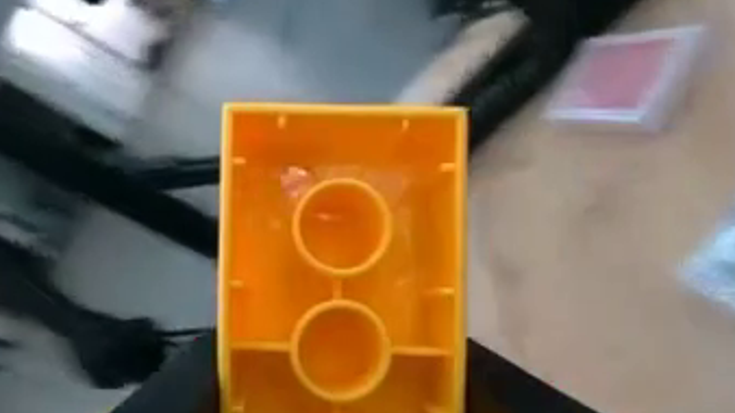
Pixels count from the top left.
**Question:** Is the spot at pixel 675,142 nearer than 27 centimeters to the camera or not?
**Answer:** No.

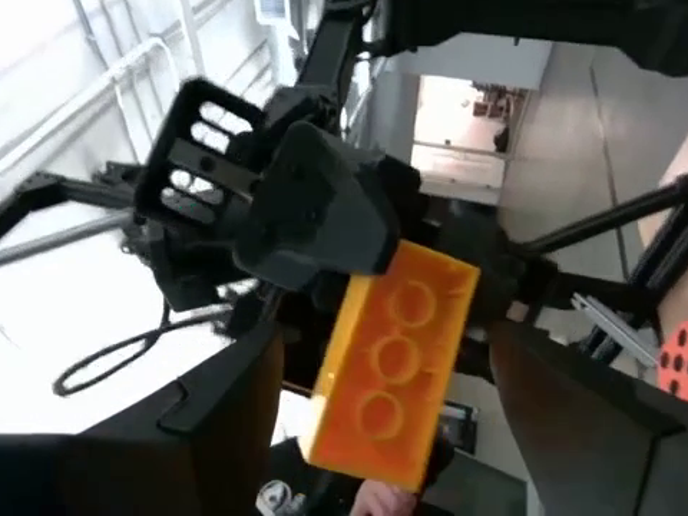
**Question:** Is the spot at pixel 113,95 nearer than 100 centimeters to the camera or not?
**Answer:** No.

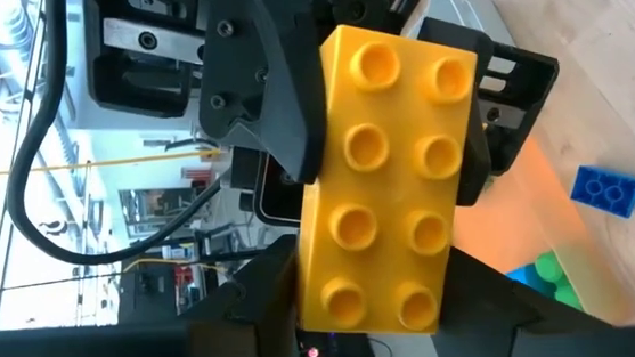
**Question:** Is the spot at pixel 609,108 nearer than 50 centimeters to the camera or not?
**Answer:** Yes.

